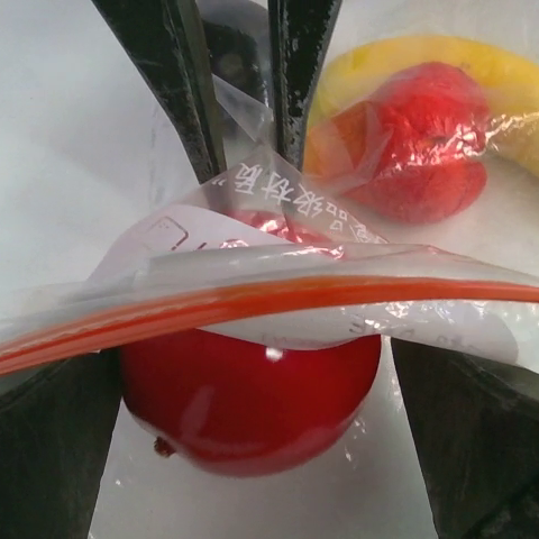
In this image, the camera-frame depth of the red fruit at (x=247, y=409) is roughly 10.4 cm.
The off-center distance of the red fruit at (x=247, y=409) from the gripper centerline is 0.3 cm left.
